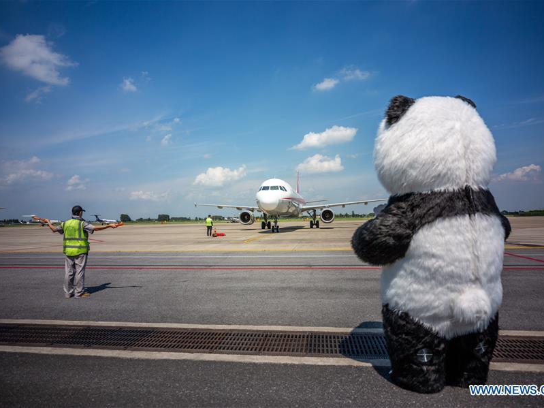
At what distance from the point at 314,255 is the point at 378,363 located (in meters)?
8.30

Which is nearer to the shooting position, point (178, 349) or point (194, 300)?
point (178, 349)

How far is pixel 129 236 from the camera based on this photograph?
2797cm

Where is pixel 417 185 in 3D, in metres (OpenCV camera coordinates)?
(1.16, -0.14, 2.53)

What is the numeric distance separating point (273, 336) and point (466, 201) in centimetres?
270

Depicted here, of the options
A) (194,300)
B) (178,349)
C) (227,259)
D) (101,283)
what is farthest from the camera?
(227,259)

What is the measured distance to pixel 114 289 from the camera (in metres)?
6.88

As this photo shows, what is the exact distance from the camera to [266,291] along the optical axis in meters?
6.33

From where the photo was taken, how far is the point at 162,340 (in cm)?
390

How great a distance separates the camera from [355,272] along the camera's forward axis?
319 inches

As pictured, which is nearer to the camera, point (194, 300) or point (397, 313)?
point (397, 313)

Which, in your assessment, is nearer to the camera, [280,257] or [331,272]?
[331,272]

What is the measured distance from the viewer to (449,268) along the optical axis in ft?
7.89

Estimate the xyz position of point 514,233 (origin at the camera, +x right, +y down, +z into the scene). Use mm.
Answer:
(15590, 1941, 20443)

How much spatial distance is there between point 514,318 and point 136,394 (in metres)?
4.90

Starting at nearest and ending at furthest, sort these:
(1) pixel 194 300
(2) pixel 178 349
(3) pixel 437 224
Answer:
(3) pixel 437 224 < (2) pixel 178 349 < (1) pixel 194 300

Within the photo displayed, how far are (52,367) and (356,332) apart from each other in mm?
3411

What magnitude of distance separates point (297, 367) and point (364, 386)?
67 cm

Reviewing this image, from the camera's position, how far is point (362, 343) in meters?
3.69

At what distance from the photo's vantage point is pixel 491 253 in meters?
2.44

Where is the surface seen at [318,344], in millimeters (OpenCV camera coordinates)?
(538, 1634, 3685)

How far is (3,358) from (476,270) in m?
4.74

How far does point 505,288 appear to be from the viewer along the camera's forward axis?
615cm
